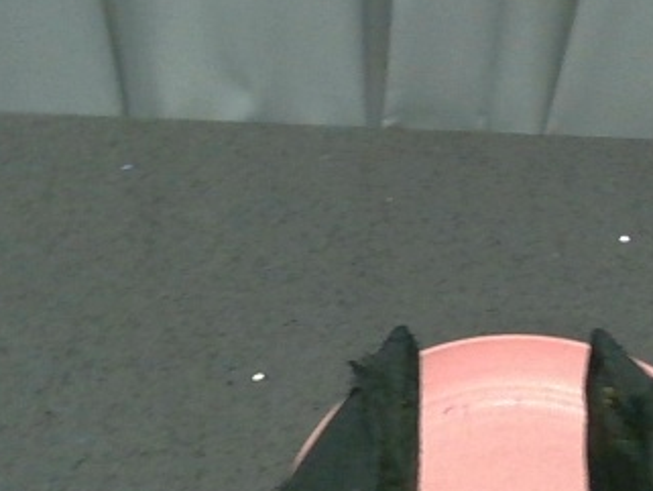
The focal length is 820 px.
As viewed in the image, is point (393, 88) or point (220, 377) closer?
point (220, 377)

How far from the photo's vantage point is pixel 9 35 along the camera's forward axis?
60.5cm

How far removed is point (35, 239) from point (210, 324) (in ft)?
0.454

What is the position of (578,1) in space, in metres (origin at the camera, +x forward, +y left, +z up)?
(0.538, -0.174, 0.169)

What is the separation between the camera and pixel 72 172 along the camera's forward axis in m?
0.577

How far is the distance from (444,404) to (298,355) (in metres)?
0.088

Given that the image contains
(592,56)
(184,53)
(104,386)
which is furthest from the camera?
(184,53)

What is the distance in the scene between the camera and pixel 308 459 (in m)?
0.077

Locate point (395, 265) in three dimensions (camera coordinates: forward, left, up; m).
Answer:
(0.496, -0.043, -0.012)

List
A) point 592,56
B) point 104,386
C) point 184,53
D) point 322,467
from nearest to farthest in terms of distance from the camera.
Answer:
point 322,467 → point 104,386 → point 592,56 → point 184,53

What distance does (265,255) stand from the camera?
505 mm

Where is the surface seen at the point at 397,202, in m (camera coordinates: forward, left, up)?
(0.545, -0.049, 0.029)

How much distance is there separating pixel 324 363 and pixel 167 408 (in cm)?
8.2

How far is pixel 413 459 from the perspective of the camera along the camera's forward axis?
8.3 centimetres

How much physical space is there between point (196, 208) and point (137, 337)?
11.5 cm

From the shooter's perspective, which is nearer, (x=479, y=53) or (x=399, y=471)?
(x=399, y=471)

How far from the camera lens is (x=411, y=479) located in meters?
0.083

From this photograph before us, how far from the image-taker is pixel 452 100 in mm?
600

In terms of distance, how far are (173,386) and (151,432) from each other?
0.030 meters

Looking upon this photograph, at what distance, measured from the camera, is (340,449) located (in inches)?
3.02

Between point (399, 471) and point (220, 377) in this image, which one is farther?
point (220, 377)

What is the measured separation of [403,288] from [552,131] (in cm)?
21.4

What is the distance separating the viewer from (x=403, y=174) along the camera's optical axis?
1.872ft
